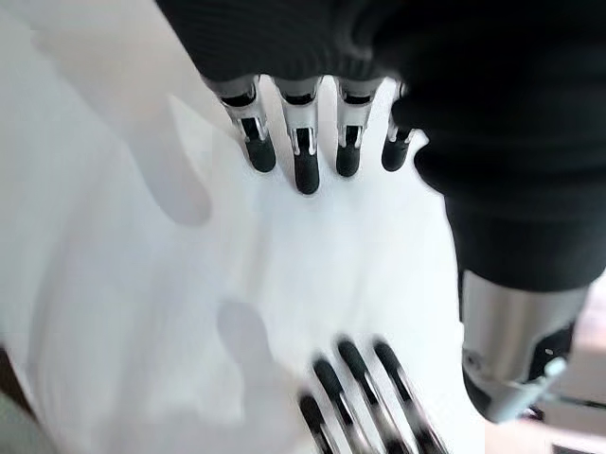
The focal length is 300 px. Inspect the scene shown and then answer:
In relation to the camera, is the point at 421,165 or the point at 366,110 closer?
the point at 421,165

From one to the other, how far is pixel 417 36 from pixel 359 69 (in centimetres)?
2.1

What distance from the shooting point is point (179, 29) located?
7.1 centimetres

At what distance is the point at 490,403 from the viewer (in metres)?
0.092

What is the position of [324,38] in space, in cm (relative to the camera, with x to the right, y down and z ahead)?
(0.3, -4.4, 6.3)

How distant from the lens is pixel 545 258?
0.061 meters

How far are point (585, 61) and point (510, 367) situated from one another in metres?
0.071

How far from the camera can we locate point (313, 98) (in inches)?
5.12

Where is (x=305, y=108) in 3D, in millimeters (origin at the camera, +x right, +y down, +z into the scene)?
(-2, -60, 131)

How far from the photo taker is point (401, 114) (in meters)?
0.063

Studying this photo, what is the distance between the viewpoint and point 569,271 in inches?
2.41

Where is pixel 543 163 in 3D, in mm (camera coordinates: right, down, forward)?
(40, -14, 51)

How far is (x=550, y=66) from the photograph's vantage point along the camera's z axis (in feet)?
0.142

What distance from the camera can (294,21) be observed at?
0.060 metres

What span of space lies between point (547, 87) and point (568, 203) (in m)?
0.021

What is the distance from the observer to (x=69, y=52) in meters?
0.178

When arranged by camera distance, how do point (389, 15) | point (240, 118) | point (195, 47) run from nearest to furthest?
point (389, 15) < point (195, 47) < point (240, 118)

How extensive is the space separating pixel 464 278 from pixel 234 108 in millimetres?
109

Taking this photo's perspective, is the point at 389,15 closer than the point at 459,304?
Yes

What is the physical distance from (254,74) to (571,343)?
0.357ft

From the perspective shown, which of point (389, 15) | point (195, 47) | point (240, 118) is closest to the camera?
point (389, 15)

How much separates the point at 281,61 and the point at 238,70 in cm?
1.5

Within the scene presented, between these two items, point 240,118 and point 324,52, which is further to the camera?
point 240,118
